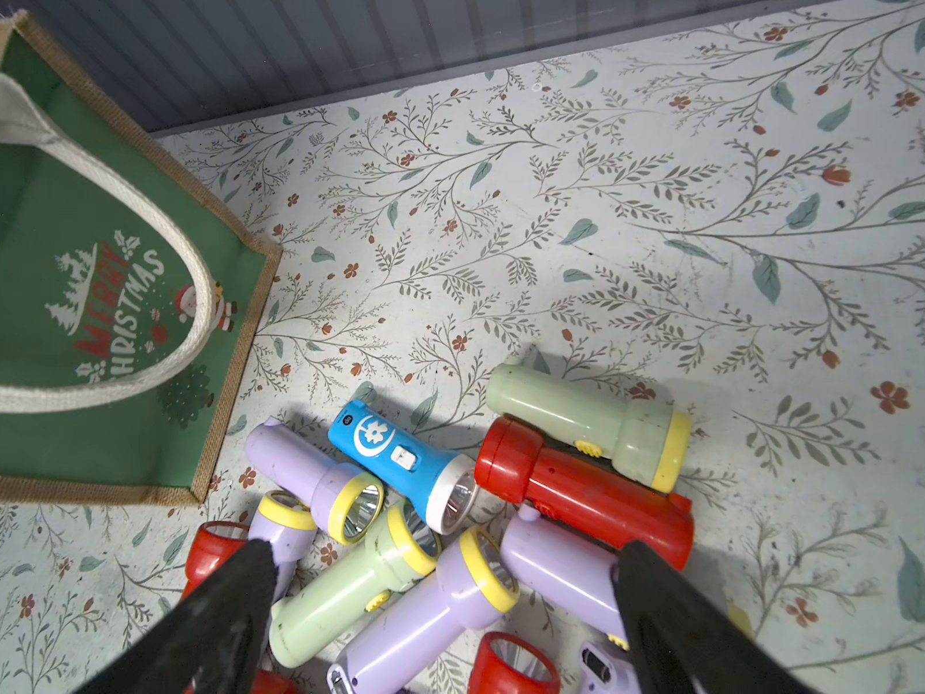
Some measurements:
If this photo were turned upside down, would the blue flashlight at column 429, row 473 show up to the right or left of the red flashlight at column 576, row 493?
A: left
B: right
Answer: B
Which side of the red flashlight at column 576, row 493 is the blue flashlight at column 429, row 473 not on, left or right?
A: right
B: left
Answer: A
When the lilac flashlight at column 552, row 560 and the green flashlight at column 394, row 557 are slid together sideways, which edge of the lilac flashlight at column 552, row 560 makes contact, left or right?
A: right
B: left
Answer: B
